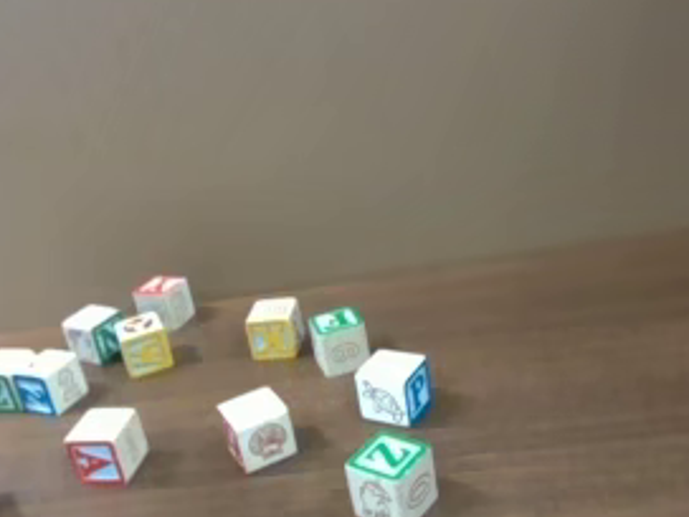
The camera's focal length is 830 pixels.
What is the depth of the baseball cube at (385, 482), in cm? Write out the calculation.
Real size ≈ 3.8 cm
Edge pixels: (350, 488), (433, 475)
Apparent size = sqrt((433 - 350)^2 + (488 - 475)^2) = 84 px
Distance from the camera = focal length * real size / apparent size = 830 * 3.8 / 84 = 37.5 cm
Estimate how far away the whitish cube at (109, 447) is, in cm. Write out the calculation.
Real size ≈ 4.2 cm
Edge pixels: (67, 447), (148, 447)
Apparent size = 148 - 67 = 81 px
Distance from the camera = focal length * real size / apparent size = 830 * 4.2 / 81 = 43.0 cm
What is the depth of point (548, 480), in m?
0.391
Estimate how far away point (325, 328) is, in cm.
50.5
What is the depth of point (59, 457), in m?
0.475
